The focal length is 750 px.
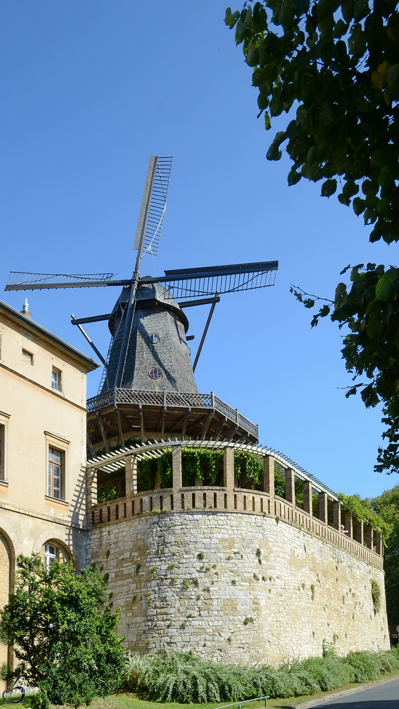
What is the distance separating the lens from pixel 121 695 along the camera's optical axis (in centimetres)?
2109

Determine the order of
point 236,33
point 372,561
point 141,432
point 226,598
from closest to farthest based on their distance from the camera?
point 236,33 < point 226,598 < point 141,432 < point 372,561

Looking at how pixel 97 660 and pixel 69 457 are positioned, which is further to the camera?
pixel 69 457

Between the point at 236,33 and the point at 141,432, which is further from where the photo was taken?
the point at 141,432

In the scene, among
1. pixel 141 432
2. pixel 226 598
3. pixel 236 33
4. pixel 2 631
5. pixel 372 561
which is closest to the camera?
pixel 236 33

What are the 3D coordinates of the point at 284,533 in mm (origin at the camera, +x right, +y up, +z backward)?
(2908, -6171, -25938)

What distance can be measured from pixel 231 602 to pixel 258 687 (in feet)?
8.77

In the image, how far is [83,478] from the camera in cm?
2562

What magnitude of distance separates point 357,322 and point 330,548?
26.2 metres

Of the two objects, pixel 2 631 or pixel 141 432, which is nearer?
pixel 2 631

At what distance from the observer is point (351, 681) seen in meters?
26.3

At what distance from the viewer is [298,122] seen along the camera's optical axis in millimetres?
5508

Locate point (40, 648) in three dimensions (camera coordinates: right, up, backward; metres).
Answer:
(-3.69, -6.82, -17.48)

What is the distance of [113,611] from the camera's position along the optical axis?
23.9m

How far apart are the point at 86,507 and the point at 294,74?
853 inches

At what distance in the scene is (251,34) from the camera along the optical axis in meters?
5.95

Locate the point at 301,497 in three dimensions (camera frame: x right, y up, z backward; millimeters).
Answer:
(4062, -5671, -29953)

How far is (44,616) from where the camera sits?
57.6ft

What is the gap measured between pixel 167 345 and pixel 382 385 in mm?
28521

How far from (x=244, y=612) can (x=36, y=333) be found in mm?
10855

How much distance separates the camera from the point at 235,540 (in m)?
24.2

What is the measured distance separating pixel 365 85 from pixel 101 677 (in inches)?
628

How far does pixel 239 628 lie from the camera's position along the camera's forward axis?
2275 centimetres
